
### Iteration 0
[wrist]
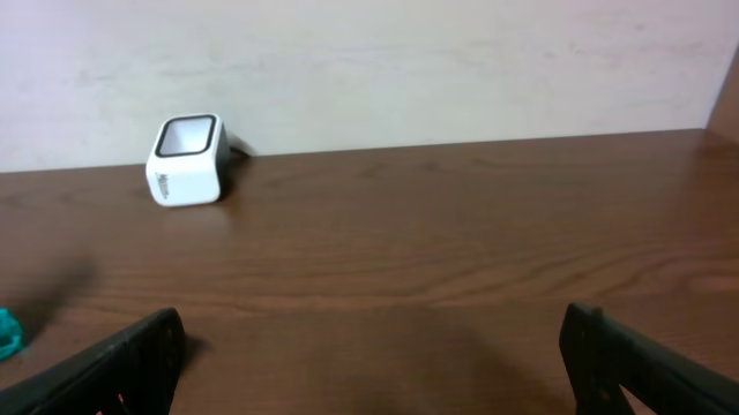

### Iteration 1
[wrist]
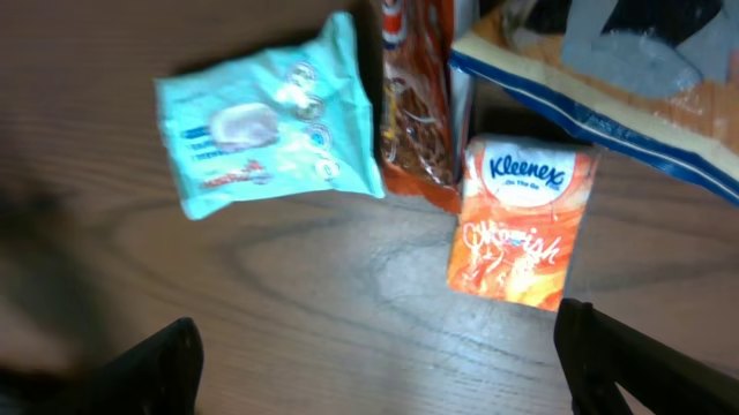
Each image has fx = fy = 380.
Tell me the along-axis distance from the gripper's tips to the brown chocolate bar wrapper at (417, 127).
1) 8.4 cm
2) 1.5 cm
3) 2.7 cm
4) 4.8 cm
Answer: 1
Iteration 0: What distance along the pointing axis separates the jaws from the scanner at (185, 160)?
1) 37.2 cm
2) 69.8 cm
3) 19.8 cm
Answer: 1
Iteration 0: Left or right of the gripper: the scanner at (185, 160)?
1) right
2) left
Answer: 2
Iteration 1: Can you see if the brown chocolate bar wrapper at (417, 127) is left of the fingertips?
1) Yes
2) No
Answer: 2
